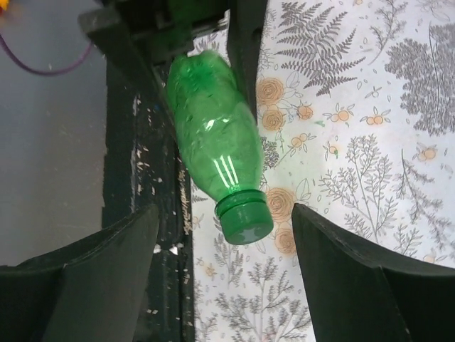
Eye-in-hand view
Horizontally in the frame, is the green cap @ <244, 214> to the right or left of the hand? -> Right.
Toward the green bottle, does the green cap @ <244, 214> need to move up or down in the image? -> Up.
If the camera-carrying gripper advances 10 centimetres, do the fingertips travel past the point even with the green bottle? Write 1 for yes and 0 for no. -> 1
